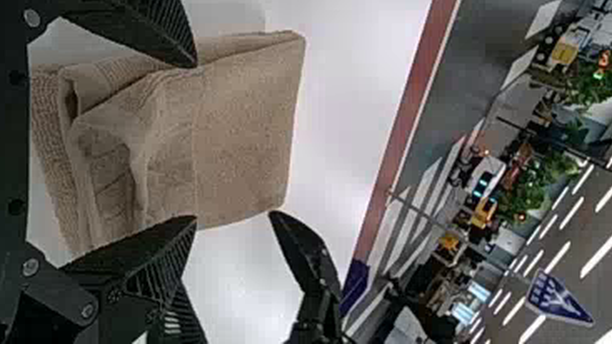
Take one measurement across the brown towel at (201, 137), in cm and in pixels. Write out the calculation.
Physical size: about 19.2 cm
Edges: (42, 163), (292, 123)
Apparent size = sqrt((292 - 42)^2 + (163 - 123)^2) = 253 px
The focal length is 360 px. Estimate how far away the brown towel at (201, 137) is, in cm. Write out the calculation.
Distance = focal length * physical size / apparent size = 360 * 19.2 / 253 = 27.3 cm
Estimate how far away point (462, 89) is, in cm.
414.9
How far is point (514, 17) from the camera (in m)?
4.524
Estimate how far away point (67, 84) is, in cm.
20.5
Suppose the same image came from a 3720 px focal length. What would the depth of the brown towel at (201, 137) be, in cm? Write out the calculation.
Distance = focal length * physical size / apparent size = 3720 * 19.2 / 253 = 282.3 cm
